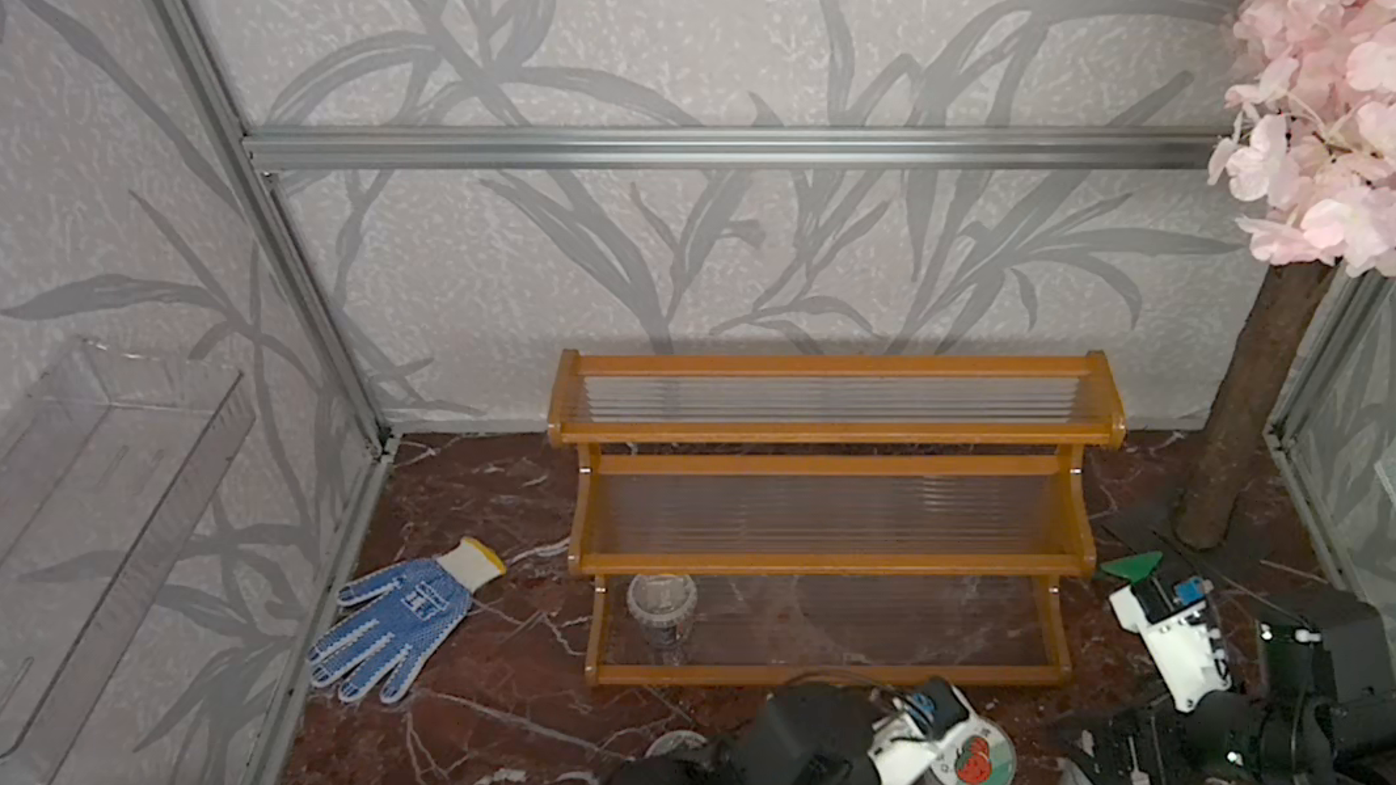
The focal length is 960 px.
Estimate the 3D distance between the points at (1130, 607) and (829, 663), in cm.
41.8
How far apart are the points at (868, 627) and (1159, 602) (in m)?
0.440
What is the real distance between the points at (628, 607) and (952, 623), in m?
0.350
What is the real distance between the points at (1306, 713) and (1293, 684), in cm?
2.1
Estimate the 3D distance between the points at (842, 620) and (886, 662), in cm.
7.4
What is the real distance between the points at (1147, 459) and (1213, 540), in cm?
14.8
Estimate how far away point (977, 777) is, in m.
0.850
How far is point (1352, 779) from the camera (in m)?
0.517
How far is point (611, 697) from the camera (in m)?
0.991
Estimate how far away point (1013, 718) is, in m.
0.976
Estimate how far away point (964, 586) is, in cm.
107.9
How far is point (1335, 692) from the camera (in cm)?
54.1
